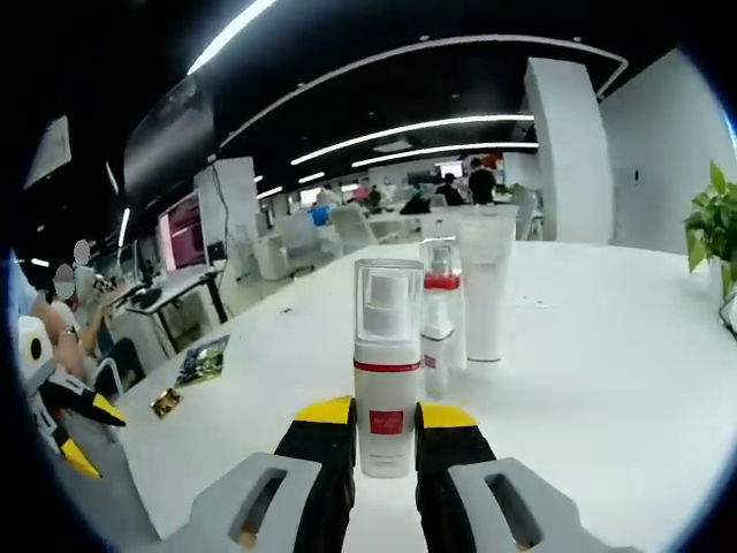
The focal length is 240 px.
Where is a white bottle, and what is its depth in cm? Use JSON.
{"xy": [387, 373], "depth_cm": 9.3}
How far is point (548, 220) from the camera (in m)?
2.200
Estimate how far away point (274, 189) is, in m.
4.601
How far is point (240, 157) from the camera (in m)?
3.714
